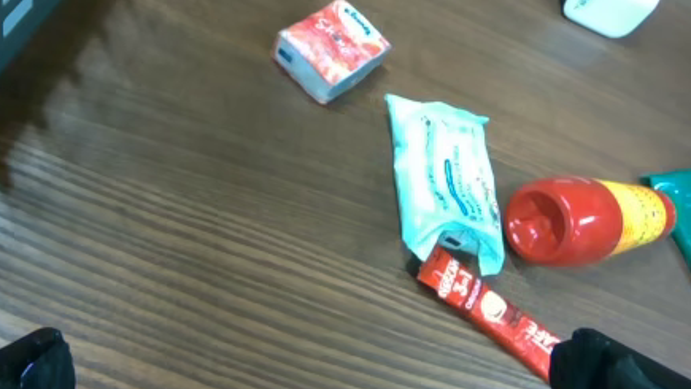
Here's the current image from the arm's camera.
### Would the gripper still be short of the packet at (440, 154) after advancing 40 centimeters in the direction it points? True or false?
False

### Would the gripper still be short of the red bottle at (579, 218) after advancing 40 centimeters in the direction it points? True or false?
False

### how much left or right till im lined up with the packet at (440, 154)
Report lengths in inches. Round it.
Something like 3 inches to the right.

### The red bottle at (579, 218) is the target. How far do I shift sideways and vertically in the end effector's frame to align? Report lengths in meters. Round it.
Move 0.16 meters to the right and 0.09 meters down.

